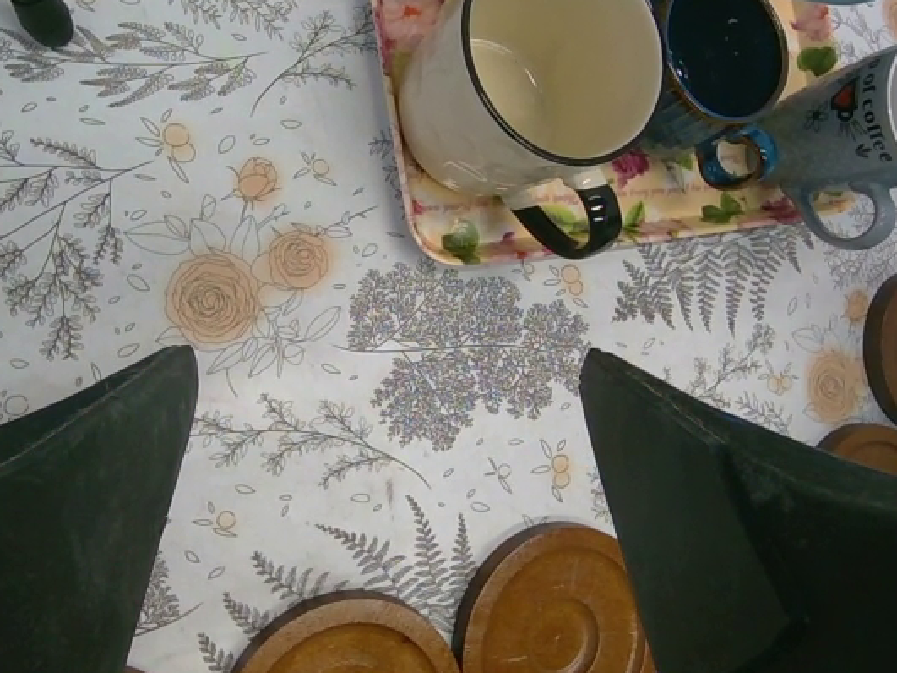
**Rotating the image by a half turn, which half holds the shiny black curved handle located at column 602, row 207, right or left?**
left

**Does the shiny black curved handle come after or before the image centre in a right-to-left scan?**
before

